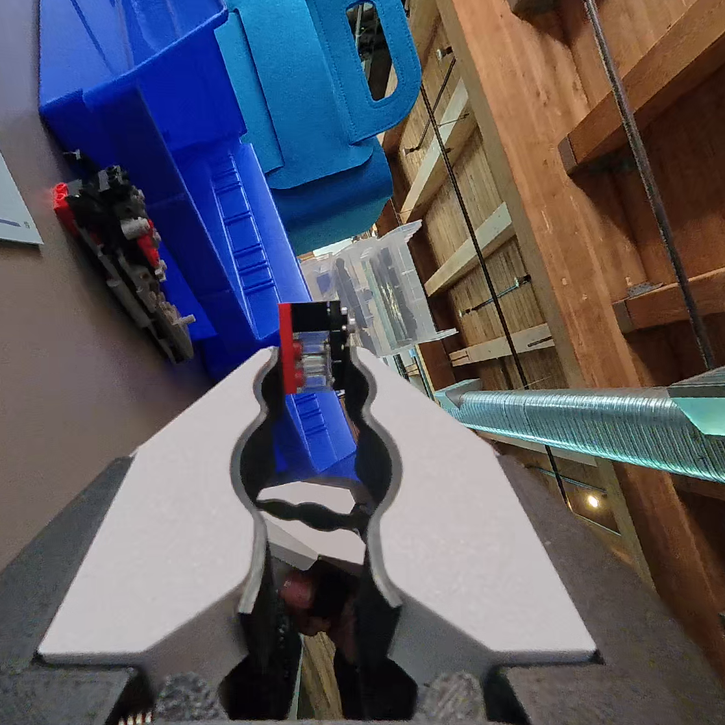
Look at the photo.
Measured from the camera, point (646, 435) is 2950 mm away.
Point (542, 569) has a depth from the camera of 74 mm.
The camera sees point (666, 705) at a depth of 58 mm.
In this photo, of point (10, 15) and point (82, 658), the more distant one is point (10, 15).
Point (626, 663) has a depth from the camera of 62 mm.
